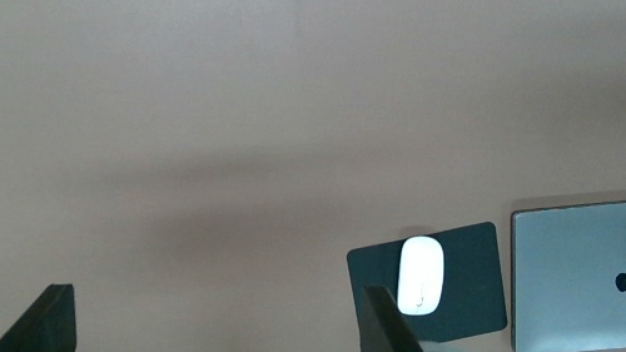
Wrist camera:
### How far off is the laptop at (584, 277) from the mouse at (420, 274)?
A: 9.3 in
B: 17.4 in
A

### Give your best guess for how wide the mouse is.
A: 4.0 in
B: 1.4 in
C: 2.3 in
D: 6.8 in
C

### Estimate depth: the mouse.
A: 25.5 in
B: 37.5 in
A

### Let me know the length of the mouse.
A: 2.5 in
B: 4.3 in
B

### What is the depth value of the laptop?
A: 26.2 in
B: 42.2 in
A

